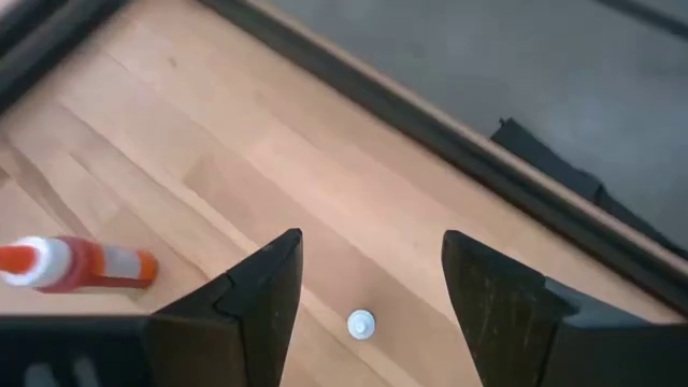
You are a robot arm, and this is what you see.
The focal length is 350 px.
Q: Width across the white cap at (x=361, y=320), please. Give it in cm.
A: about 1.9 cm
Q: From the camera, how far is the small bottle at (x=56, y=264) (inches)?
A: about 7.6 in
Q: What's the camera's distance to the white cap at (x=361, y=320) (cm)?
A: about 24.3 cm
